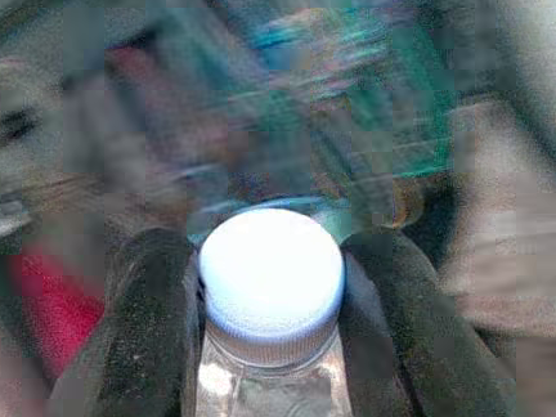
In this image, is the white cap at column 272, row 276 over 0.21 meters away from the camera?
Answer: No.
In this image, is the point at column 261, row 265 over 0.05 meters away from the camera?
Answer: Yes.
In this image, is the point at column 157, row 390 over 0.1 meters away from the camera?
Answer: No.
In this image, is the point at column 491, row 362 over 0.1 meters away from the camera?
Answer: No.
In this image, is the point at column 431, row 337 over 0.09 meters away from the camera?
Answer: No.
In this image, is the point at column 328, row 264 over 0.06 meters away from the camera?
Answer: Yes.
